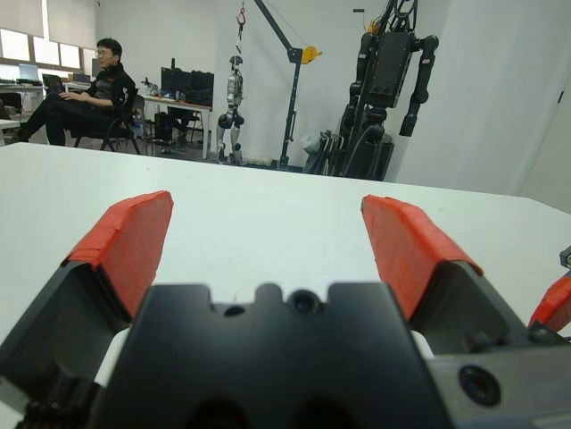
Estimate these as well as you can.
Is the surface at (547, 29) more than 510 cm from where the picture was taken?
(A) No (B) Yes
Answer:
A
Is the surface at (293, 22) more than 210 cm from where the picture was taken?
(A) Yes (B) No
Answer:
A
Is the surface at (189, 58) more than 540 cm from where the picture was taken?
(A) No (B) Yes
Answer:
A
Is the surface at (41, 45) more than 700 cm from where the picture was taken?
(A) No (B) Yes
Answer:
A
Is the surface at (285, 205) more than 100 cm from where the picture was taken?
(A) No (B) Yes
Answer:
A
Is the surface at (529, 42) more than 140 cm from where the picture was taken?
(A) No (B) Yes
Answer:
B
